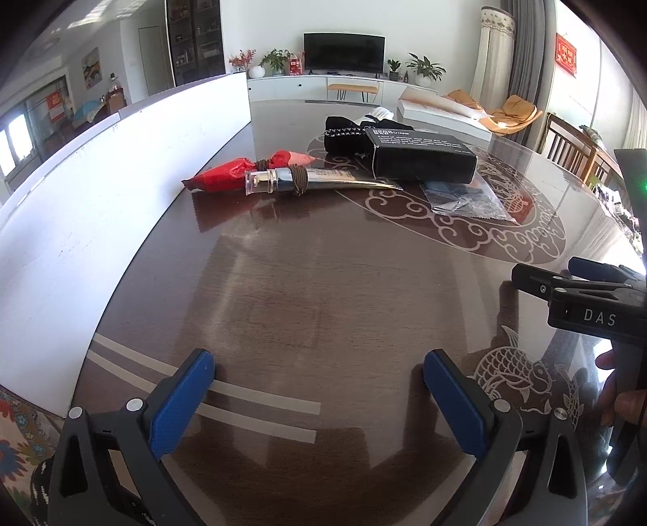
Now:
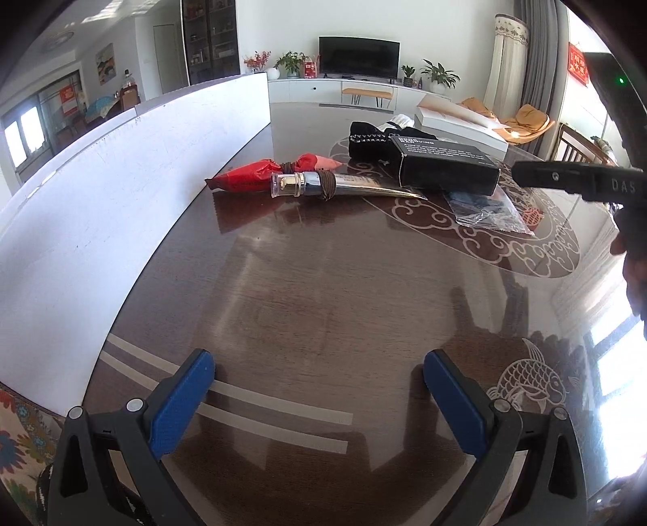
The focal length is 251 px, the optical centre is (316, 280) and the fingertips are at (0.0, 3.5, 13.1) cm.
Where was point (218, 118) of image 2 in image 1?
[197, 119]
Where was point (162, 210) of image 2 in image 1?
[142, 213]
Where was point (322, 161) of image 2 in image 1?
[296, 157]
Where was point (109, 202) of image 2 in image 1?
[90, 208]
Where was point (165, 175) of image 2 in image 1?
[144, 179]
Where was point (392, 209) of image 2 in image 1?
[365, 201]
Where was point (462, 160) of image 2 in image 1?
[436, 149]
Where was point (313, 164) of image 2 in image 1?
[286, 160]
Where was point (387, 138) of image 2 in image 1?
[362, 131]
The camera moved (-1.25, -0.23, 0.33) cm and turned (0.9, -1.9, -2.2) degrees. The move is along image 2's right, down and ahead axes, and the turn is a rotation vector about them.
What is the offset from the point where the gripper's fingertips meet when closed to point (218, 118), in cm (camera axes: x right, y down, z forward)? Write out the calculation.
Same point in image 1: (197, 119)
Lens distortion: too large to triangulate
Estimated depth ≈ 22.1 cm
Right of the camera ≈ -10.9 cm
Down from the camera ≈ -18.2 cm
From the fingertips = (right, down, depth) − fingertips = (-10.9, -18.2, 22.1) − (0.0, 3.5, 13.1) = (-10.9, -21.7, 9.0) cm
Between the fingers? no
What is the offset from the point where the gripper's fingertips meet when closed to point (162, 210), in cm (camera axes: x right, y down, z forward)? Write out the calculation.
Same point in image 1: (142, 213)
Lens distortion: too large to triangulate
Estimated depth ≈ 17.2 cm
Right of the camera ≈ -12.7 cm
Down from the camera ≈ -5.8 cm
From the fingertips = (right, down, depth) − fingertips = (-12.7, -5.8, 17.2) − (0.0, 3.5, 13.1) = (-12.7, -9.3, 4.1) cm
Between the fingers? no
